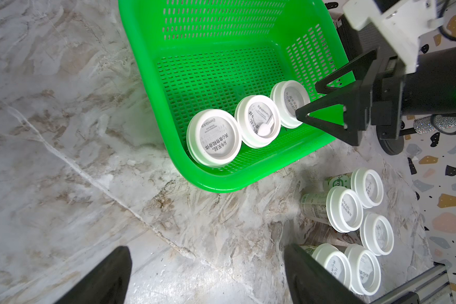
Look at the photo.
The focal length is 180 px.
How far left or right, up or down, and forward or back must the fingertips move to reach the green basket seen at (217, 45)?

21 mm right, 111 mm up, 322 mm forward

